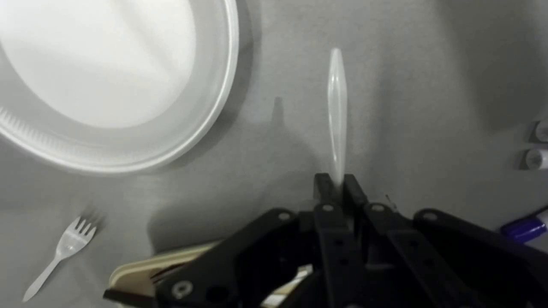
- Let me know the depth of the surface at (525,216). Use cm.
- 29.3 centimeters.
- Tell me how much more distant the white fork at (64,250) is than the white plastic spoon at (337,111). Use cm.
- 14.7 centimeters.
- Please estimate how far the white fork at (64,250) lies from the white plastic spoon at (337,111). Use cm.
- 29.8 centimeters.
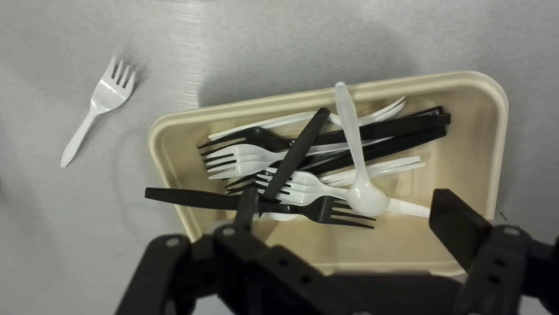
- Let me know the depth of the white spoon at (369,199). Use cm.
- 22.7 centimeters.
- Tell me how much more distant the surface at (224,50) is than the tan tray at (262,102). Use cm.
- 3.9 centimeters.
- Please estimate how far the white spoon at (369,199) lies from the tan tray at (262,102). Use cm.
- 10.5 centimeters.
